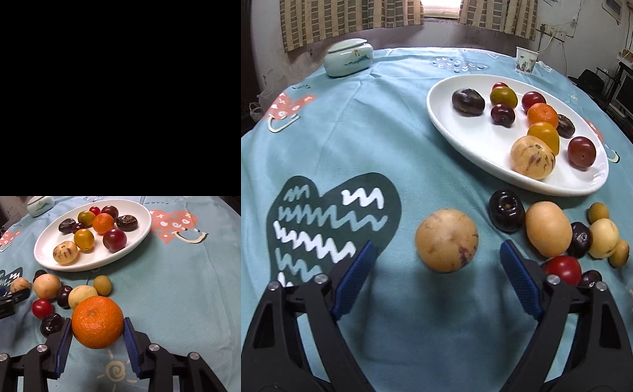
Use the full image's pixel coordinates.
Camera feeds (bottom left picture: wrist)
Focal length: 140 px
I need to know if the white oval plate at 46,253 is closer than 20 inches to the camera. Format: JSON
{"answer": true}

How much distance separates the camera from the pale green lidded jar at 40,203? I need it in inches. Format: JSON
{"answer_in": 17.0}

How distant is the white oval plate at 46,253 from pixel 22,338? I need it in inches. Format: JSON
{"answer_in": 7.1}

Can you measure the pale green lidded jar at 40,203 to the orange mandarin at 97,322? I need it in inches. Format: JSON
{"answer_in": 24.0}

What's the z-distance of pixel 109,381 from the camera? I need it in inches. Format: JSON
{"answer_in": 5.2}

